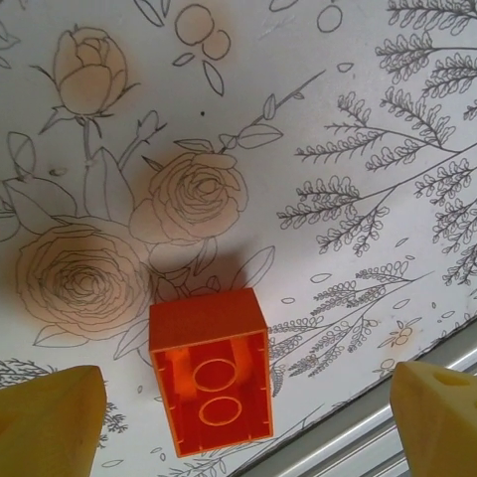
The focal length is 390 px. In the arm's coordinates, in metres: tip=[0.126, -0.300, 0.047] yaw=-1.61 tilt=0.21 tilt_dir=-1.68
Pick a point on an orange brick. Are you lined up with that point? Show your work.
Orange brick: pixel (208, 340)
Spot straight below the gripper: (236, 339)
Error right in the image ≈ -0.008 m
Error up in the image ≈ 0.004 m
Image right, in the arm's axes = (cos(yaw), sin(yaw)) = (cos(-1.61), sin(-1.61)) = (-0.039, -0.999)
Image up, in the arm's axes = (-sin(yaw), cos(yaw)) = (0.999, -0.039)
Move = error right × image right + error up × image up = -0.008 × (-0.039, -0.999) + 0.004 × (0.999, -0.039) = (0.004, 0.008) m
Goal = tip + move = (0.126, -0.300) + (0.004, 0.008) = (0.130, -0.292) m
Length of the move = √(0.004² + 0.008²) = 0.009 m
Lined up (within 0.02 m)? 0.009 < 0.02, so yes
